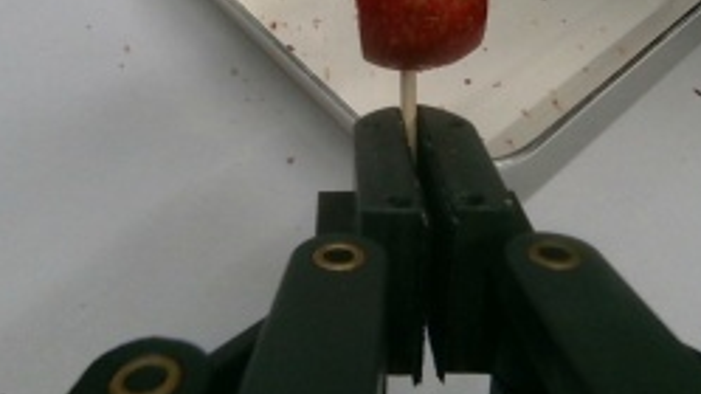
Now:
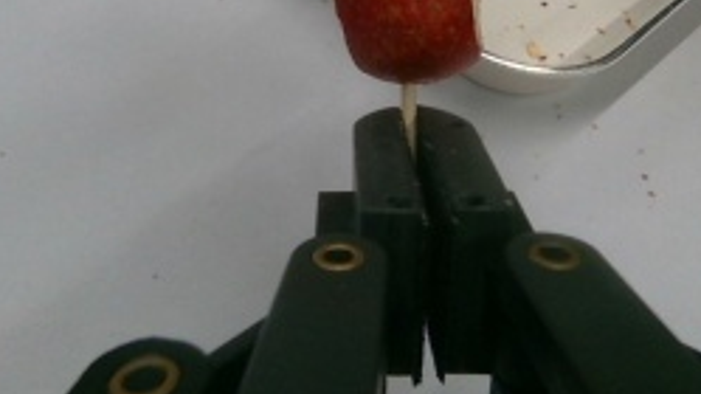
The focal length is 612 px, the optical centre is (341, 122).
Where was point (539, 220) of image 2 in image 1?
hidden
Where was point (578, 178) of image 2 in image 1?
hidden
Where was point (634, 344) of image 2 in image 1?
on the gripper
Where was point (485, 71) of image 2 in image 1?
hidden
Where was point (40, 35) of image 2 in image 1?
out of view
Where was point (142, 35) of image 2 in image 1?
[28, 107]
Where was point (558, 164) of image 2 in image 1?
hidden
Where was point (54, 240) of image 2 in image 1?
out of view
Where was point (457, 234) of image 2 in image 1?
on the gripper
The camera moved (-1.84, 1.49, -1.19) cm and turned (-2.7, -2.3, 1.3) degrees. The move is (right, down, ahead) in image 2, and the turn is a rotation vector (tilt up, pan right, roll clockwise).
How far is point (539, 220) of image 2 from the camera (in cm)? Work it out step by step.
Same point in image 1: hidden, so can't triangulate
Estimated depth ≈ 14.5 cm
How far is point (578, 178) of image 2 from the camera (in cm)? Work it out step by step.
Same point in image 1: hidden, so can't triangulate
Estimated depth ≈ 15.2 cm
